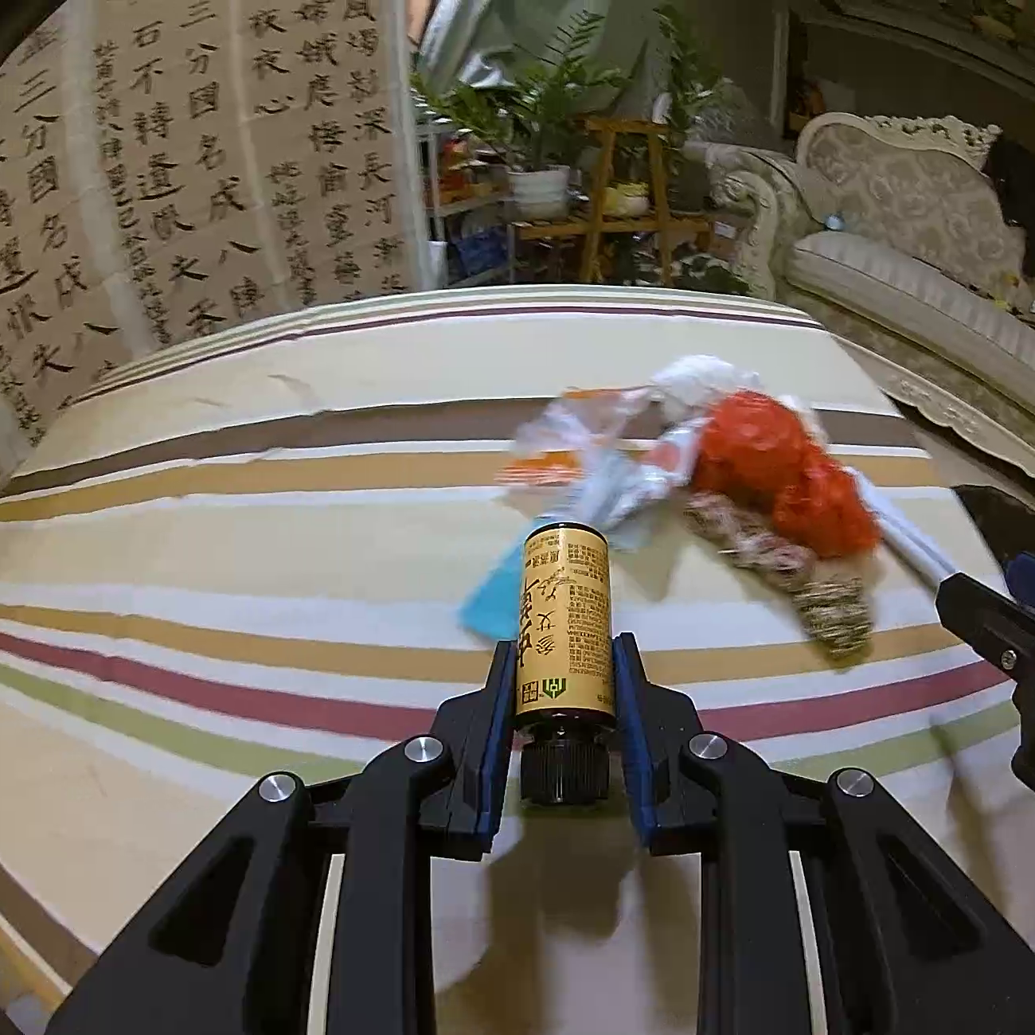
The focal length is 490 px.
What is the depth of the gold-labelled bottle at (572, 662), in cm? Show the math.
Real size ≈ 2.1 cm
Opposite edges: (517, 662), (611, 662)
Size in pixels = 611 − 517 = 94 px
Distance = focal length × real size / size in pixels = 490 × 2.1 / 94 = 10.9 cm
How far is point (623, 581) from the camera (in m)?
0.17
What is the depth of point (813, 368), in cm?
27.7
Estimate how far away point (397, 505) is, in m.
0.20
